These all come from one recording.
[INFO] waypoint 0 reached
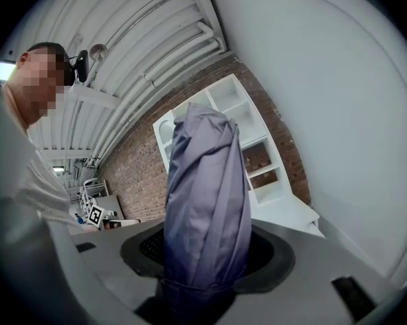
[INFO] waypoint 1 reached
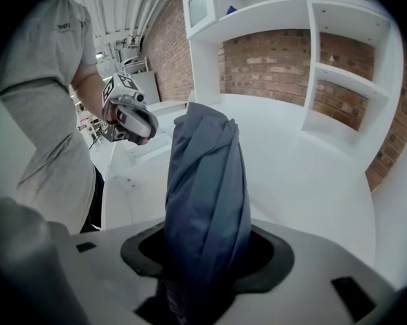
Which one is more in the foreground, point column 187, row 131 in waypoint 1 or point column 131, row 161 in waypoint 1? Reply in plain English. Point column 187, row 131 in waypoint 1 is closer.
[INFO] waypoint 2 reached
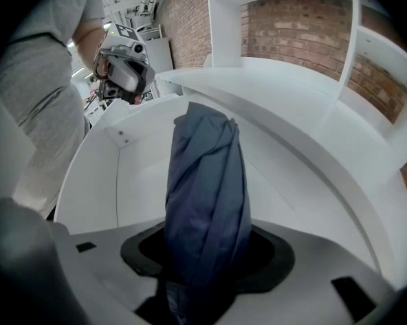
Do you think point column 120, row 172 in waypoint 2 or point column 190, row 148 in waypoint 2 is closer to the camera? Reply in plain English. Pretty sure it's point column 190, row 148 in waypoint 2.
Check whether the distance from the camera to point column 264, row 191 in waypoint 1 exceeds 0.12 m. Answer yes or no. yes
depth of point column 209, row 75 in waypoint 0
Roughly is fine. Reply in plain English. About 1.18 m from the camera.
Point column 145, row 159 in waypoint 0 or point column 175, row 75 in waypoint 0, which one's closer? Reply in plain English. Point column 175, row 75 in waypoint 0 is closer.
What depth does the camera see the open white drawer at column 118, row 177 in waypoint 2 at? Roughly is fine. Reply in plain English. Roughly 0.22 m.
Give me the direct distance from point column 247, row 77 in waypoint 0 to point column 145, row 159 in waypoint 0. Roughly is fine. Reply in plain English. Just about 1.89 m.
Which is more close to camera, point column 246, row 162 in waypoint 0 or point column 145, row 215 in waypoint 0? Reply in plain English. That's point column 246, row 162 in waypoint 0.
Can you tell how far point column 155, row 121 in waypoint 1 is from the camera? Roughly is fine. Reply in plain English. It's 0.23 m away.
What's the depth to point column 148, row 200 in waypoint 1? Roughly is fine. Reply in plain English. Estimated at 0.31 m.
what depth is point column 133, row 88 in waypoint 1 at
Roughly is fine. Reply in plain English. About 0.20 m from the camera.
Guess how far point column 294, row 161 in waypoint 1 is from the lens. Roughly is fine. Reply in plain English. That's 0.21 m.
